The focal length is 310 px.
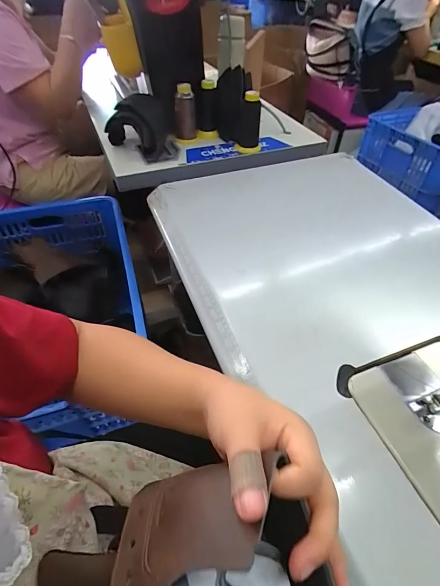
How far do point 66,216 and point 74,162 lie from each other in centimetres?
21.1

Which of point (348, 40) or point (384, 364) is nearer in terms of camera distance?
point (384, 364)

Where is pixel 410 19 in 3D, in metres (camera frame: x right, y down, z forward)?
(0.855, -1.230, 1.413)

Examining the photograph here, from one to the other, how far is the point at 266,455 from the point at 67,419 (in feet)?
1.738

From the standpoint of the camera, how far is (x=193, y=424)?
0.282m

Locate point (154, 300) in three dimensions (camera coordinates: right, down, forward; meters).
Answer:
(-0.270, 0.032, 1.298)

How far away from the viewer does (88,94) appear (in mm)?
1055

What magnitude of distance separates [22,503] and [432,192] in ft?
4.311

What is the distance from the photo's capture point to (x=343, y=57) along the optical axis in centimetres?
145.8

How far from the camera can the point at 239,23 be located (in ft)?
2.419

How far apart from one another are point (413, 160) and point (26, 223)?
4.101 ft

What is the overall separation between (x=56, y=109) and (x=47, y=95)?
0.039 m

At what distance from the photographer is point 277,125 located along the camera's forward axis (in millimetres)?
812

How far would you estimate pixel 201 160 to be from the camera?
0.714 metres

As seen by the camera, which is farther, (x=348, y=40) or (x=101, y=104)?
(x=348, y=40)

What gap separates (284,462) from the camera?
206 mm

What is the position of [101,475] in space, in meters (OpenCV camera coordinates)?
(-0.150, 0.230, 0.396)

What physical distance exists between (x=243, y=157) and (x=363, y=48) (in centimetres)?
128.6

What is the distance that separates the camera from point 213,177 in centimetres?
69.5

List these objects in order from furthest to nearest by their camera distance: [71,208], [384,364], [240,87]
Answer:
1. [71,208]
2. [240,87]
3. [384,364]

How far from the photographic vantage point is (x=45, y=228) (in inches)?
34.29

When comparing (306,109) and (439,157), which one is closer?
(439,157)

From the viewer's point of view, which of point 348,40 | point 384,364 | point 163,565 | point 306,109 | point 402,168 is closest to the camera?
point 163,565
